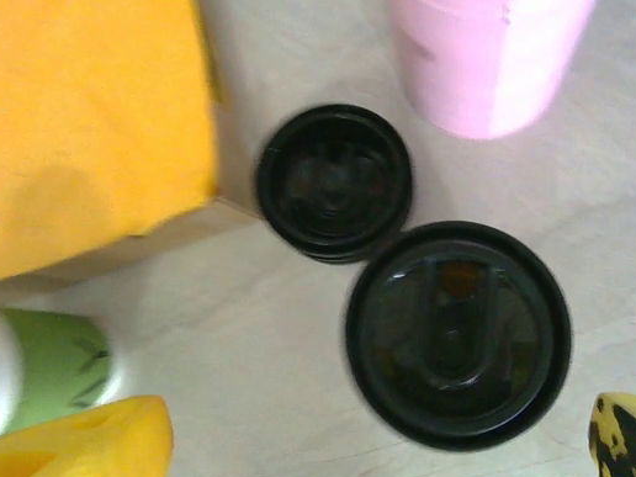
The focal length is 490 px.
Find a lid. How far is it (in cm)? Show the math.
Pixel: (457, 328)
Opposite edges: (379, 256), (539, 417)
Size in pixels = sqrt((539 - 379)^2 + (417 - 256)^2) = 227 px
Physical size ≈ 8.4 cm
Distance = focal length * physical size / size in pixels = 490 * 8.4 / 227 = 18.1 cm
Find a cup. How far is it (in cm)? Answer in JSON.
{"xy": [485, 44], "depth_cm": 20.0}
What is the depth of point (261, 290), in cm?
32.0
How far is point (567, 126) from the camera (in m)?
0.302
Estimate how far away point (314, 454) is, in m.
0.300
